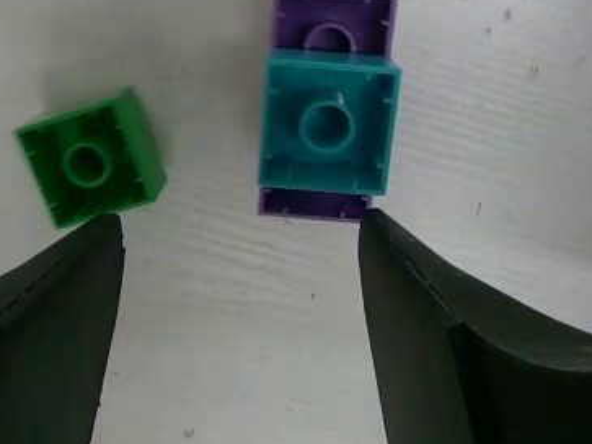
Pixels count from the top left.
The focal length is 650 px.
**Working left-to-right across the frame, which of the green lego at (90,155) and the purple lego at (335,13) gets handled last, the green lego at (90,155) or the purple lego at (335,13)?**
The purple lego

**In the camera image, which way does the gripper travel when it goes straight from the green lego at (90,155) over to the purple lego at (335,13): left or right?**
Right

